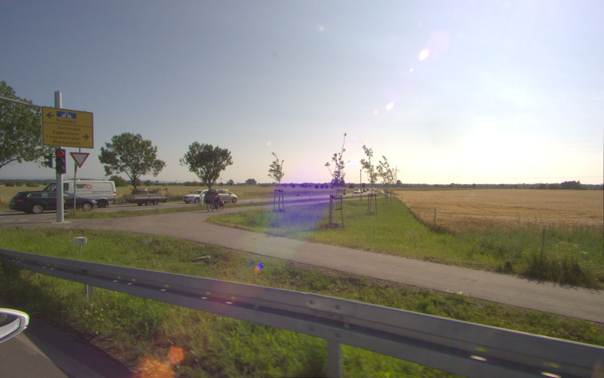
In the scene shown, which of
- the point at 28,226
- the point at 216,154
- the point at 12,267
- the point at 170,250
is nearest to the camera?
the point at 12,267

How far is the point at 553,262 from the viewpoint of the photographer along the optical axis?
9203 millimetres

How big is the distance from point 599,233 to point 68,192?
34966 millimetres

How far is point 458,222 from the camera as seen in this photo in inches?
658

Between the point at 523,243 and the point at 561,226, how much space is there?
771 centimetres

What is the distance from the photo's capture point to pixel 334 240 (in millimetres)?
13059

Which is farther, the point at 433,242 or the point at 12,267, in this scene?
the point at 433,242

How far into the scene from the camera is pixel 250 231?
571 inches

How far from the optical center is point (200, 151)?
53.0m

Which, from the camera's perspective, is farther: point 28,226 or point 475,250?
point 28,226

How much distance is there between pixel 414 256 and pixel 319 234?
479cm

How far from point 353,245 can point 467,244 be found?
417 centimetres

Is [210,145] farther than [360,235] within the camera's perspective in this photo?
Yes

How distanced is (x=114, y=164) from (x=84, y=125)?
31054 mm

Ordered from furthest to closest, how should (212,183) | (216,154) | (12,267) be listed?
(212,183) → (216,154) → (12,267)

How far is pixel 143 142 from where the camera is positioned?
43963 mm

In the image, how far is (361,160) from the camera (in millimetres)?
27338

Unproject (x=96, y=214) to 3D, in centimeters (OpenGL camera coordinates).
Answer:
(-1205, -109, -1806)

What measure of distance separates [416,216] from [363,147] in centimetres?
716

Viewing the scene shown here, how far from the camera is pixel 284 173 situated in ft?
86.8

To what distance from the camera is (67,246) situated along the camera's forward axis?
8263mm

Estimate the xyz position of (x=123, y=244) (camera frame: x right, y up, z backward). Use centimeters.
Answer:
(-611, -163, -1051)

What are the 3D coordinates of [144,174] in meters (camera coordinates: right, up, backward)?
(-24.92, 3.07, -48.62)
